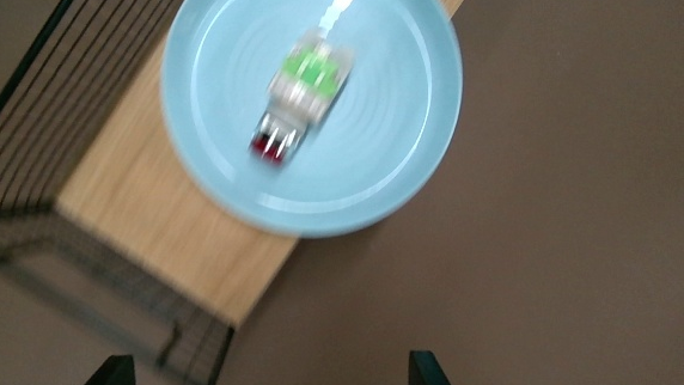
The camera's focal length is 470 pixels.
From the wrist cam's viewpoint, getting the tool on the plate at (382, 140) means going up.
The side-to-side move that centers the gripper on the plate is 6.1 cm right.
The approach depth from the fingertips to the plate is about 14.9 cm.
